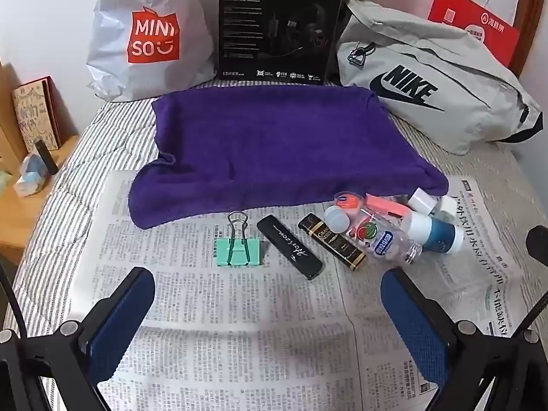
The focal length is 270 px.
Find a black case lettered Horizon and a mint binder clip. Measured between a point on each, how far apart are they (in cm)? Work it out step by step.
Black case lettered Horizon: pixel (291, 246), depth ≈ 25.8 cm
Mint binder clip: pixel (238, 248), depth ≈ 25.0 cm
Offset in the image plane ≈ 5.1 cm
Depth offset = 25.8 - 25.0 = 0.8 cm
Distance = sqrt(offset in the image plane^2 + depth offset^2) = sqrt(5.1^2 + 0.8^2) = 5.2 cm
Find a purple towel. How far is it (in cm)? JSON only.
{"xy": [272, 142], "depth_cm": 36.7}
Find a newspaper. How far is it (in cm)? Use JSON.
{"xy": [254, 348], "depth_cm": 19.0}
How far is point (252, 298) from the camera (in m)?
0.229
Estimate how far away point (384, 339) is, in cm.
20.2
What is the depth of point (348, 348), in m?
0.195
